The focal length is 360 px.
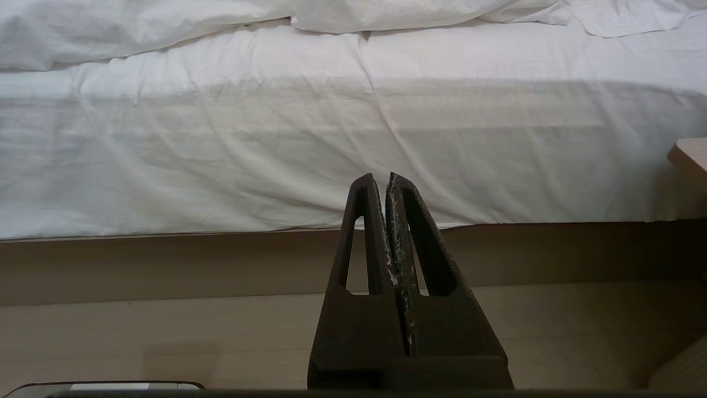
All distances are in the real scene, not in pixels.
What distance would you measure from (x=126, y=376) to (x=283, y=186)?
1.928ft

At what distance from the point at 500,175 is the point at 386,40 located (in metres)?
0.236

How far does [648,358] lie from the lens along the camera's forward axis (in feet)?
2.471

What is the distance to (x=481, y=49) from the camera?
0.452 m

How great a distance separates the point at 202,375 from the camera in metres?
0.752

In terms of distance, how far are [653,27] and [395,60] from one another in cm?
34.4

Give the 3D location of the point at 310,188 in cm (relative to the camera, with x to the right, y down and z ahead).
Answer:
(-6.0, -1.5, 51.5)

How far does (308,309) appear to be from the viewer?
83.5 cm

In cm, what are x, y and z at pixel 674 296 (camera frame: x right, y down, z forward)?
(74.8, 22.6, 83.6)

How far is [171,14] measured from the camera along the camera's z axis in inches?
17.69

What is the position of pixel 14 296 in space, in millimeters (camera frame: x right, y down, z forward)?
(-767, 221, 833)

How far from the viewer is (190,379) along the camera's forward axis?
29.62 inches

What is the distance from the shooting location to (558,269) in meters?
0.841

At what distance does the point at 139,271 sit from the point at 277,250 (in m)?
0.330

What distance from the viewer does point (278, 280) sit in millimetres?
826

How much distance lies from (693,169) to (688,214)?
26.5cm

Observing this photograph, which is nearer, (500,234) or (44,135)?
(44,135)

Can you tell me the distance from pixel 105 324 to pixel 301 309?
0.440 m

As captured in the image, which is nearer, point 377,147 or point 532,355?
point 377,147

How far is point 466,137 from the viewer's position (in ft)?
1.530
